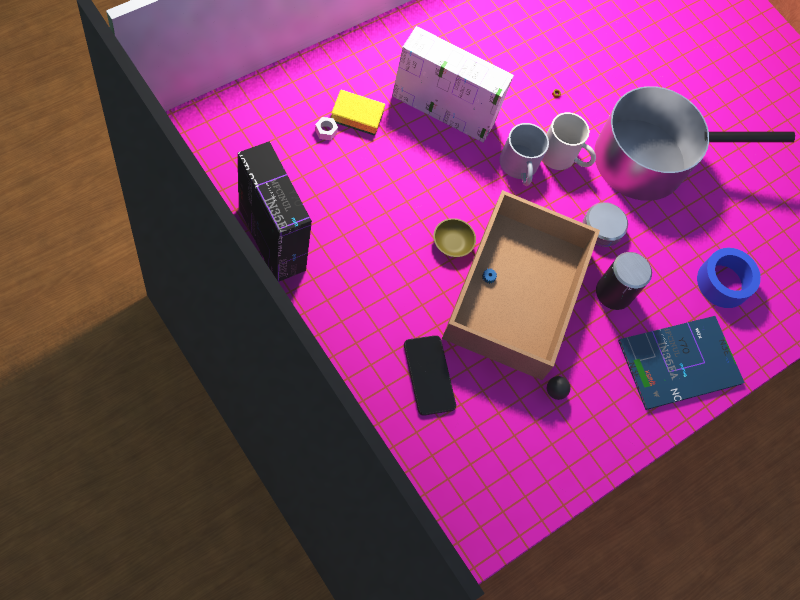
Operator: Estimate the camera's range to the pot at (x=659, y=142).
Robot: 2.07 m
Operator: The mug at (x=570, y=134) is how far from the camera?
Robot: 2.02 m
Operator: Give the depth of the spot at pixel (x=721, y=208) relative to the camera.
Robot: 2.03 m
Operator: Checking: how far is the book at (x=680, y=362) from my camera right now?
Robot: 1.87 m
Operator: So how far is the mug at (x=570, y=134) from the pot at (x=659, y=142)?
Robot: 0.20 m
Operator: Quick one: depth of the nut at (x=327, y=123)?
Robot: 1.97 m
Operator: Distance of the spot at pixel (x=652, y=101) from the lens?
Robot: 2.03 m
